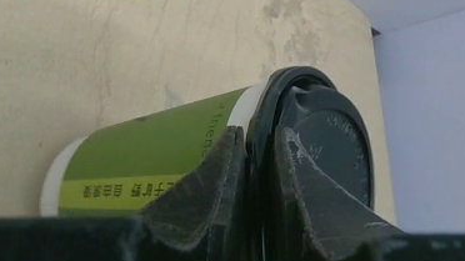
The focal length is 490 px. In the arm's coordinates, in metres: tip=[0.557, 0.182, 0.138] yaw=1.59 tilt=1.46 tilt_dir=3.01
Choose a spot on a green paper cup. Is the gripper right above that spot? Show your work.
Green paper cup: at (155, 151)
Spot straight below the gripper: (160, 164)
Error right in the picture ≈ -0.005 m
Error up in the picture ≈ 0.002 m
Picture right, in the arm's axes = (cos(yaw), sin(yaw)) = (cos(1.59), sin(1.59)) = (-0.019, 1.000)
Picture up, in the arm's axes = (-sin(yaw), cos(yaw)) = (-1.000, -0.019)
Move = error right × picture right + error up × picture up = -0.005 × (-0.019, 1.000) + 0.002 × (-1.000, -0.019) = (-0.002, -0.005) m
Target = tip + move = (0.557, 0.182) + (-0.002, -0.005) = (0.555, 0.177) m
Distance to move = √((-0.002)² + (-0.005)²) = 0.005 m
Lined up (within 0.02 m)? 0.005 < 0.02, so yes
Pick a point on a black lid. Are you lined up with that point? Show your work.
Black lid: at (335, 159)
Spot straight below the gripper: (160, 164)
Error right in the picture ≈ 0.030 m
Error up in the picture ≈ -0.001 m
Picture right, in the arm's axes = (cos(yaw), sin(yaw)) = (cos(1.59), sin(1.59)) = (-0.019, 1.000)
Picture up, in the arm's axes = (-sin(yaw), cos(yaw)) = (-1.000, -0.019)
Move = error right × picture right + error up × picture up = 0.030 × (-0.019, 1.000) + (-0.001) × (-1.000, -0.019) = (0.000, 0.030) m
Target = tip + move = (0.557, 0.182) + (0.000, 0.030) = (0.557, 0.212) m
Distance to move = √(0.000² + 0.030²) = 0.030 m
Lined up (within 0.02 m)? 0.030 ≥ 0.02, so no
